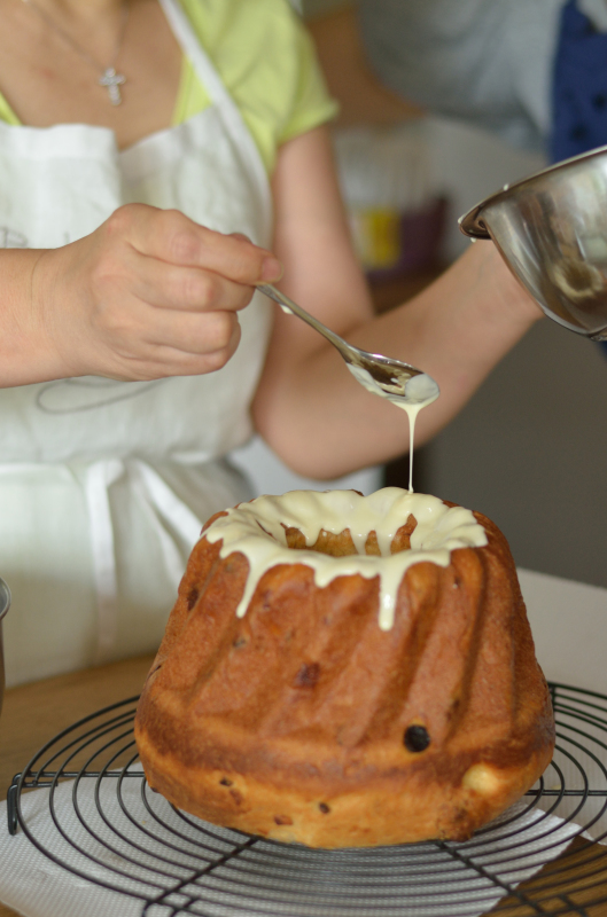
The distance separating the bundt cake at x=345, y=673 and the silver spoon at x=367, y=363 is roughly 17.4 cm.
Relative to the camera, the silver spoon sits at a depth of 67.6 cm.
In the real scene, point x=106, y=602 and point x=147, y=75 are separated by 30.7 cm, point to point.
The bundt cake is at a depth of 56.4 cm.
The depth at point x=600, y=774 is 61.6 cm.
Point x=106, y=602 appears at a camera distance of 78.4 cm.
